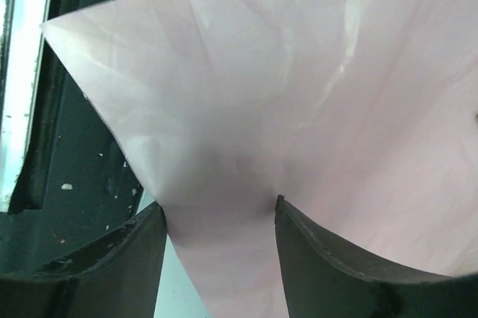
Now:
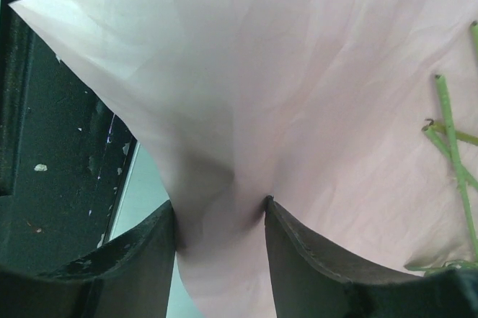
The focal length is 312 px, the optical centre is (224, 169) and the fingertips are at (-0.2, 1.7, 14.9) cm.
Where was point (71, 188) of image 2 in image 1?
[92, 205]
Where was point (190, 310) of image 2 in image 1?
out of view
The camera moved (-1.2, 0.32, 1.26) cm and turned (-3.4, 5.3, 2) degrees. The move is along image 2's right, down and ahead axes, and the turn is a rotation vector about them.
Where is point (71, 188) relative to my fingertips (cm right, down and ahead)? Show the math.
Match in image 1: (92, 205)
Lens distortion: small
Corrected for the turn = (92, 205) rotated by (3.4, -5.3, -2) degrees = (58, 193)
Shift in x = 58 − 71 = -13 px
Pixels from centre = 58 − 224 = -166 px
Depth = (focal length × move right − pixels from centre × move ahead) ÷ shift = (312 × (-1.2) − (-166) × 1.26) ÷ (-13) = (-374.4 − (-209.16)) ÷ (-13) = -165.24 ÷ (-13) = 12.7 cm
Right of the camera = (x − centre x) × depth ÷ focal length = (71 − 224) × 12.7 ÷ 312 = -6.2 cm
Down from the camera = (y − centre y) × depth ÷ focal length = (188 − 169) × 12.7 ÷ 312 = 0.8 cm
From the fingertips = (right, down, depth) − fingertips = (-6.2, 0.8, 12.7) − (-0.2, 1.7, 14.9) = (-6.0, -0.9, -2.2) cm
Between the fingers? no
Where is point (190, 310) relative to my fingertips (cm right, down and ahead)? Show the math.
Match in image 1: out of view, so can't triangulate
Estimated depth ≈ 21.8 cm
Right of the camera = (x − centre x) × depth ÷ focal length = (190 − 224) × 21.8 ÷ 312 = -2.4 cm
Down from the camera = (y − centre y) × depth ÷ focal length = (310 − 169) × 21.8 ÷ 312 = 9.9 cm
From the fingertips = (right, down, depth) − fingertips = (-2.4, 9.9, 21.8) − (-0.2, 1.7, 14.9) = (-2.2, 8.2, 6.9) cm
Between the fingers? no
